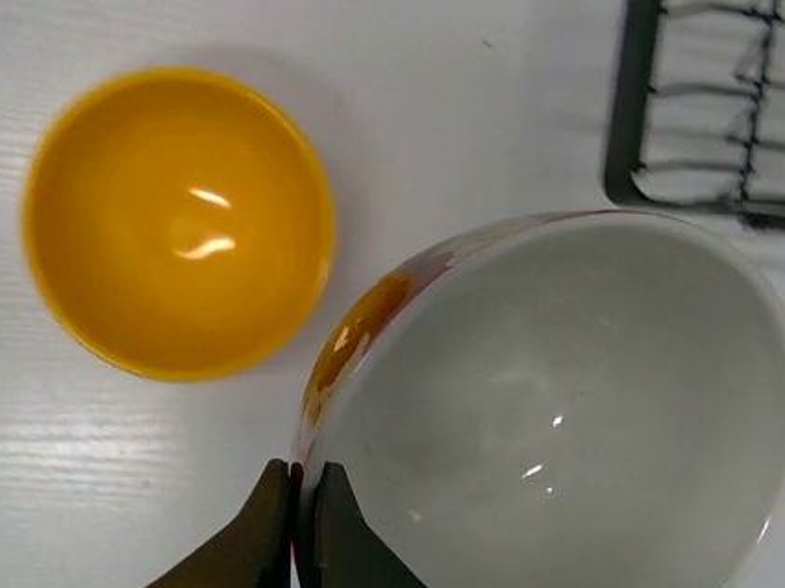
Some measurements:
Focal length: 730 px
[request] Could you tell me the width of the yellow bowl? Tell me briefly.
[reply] Edge to edge, the yellow bowl spans 0.108 meters.
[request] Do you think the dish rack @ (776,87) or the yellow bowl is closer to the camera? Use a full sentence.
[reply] From the camera's viewpoint, the closer of the dish rack @ (776,87) and the yellow bowl is the yellow bowl.
